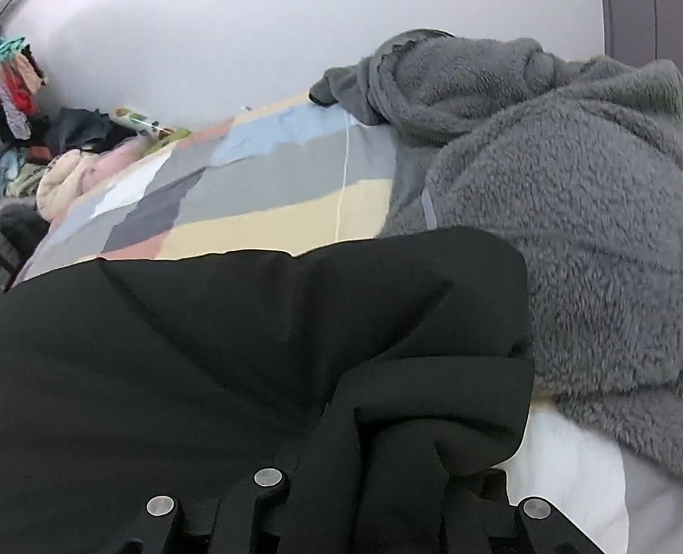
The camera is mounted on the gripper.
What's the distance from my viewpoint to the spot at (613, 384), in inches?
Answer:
The depth is 4.8 in.
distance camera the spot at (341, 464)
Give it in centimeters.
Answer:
7.6 cm, roughly.
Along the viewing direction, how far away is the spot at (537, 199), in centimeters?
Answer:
Roughly 16.8 cm from the viewpoint.
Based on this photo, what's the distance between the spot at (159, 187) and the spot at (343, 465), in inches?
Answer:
They're about 24.4 in apart.
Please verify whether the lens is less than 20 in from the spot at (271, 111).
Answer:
Nope
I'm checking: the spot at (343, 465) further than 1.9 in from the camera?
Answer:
Yep
